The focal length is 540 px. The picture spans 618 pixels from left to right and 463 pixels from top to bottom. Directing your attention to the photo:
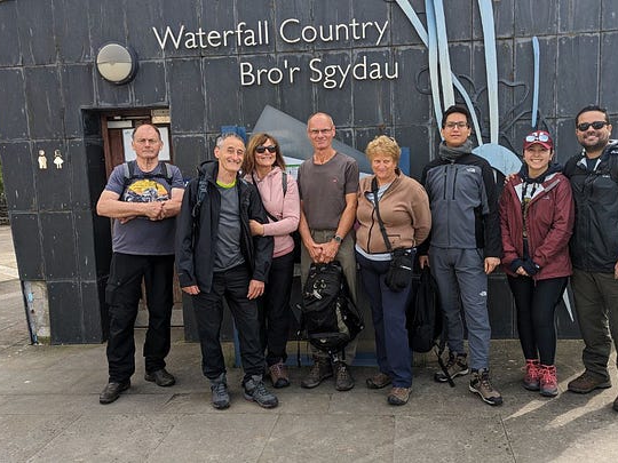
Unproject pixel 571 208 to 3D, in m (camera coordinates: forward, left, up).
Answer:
(3.46, -1.74, 0.15)

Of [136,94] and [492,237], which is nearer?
[492,237]

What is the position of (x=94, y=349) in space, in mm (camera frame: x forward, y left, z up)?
(5197, 1995, -1100)

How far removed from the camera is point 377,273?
12.1ft

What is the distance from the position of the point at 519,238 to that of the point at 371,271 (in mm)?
1040

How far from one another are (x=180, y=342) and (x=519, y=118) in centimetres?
371

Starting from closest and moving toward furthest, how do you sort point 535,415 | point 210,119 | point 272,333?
point 535,415 → point 272,333 → point 210,119

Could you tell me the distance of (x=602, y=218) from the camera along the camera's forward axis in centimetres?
337

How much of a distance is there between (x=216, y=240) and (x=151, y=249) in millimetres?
619

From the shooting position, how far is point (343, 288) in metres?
3.94

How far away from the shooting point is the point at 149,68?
192 inches

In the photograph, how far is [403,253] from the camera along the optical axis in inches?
140

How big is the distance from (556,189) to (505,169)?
105cm

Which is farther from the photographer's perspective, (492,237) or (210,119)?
(210,119)

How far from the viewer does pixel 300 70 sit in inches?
184

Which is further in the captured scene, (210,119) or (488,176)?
(210,119)

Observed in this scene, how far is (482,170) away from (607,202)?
81 centimetres

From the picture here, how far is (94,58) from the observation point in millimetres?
4919

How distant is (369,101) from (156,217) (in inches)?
80.0

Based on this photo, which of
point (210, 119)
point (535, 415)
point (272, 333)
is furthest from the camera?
point (210, 119)

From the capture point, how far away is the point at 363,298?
4.63 metres

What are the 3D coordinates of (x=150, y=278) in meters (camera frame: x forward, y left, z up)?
(4.12, 1.18, -0.35)

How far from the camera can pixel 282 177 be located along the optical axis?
12.6ft
